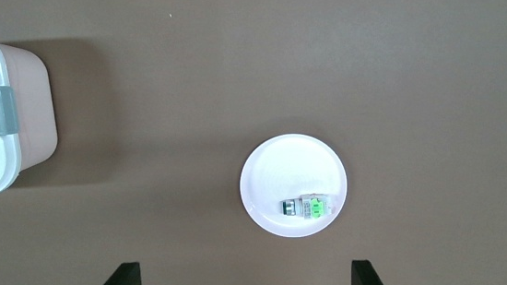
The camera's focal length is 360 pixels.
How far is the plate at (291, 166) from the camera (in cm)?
62.2
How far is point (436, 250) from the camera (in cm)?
64.2
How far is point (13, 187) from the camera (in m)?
0.650
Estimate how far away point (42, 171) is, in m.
0.644
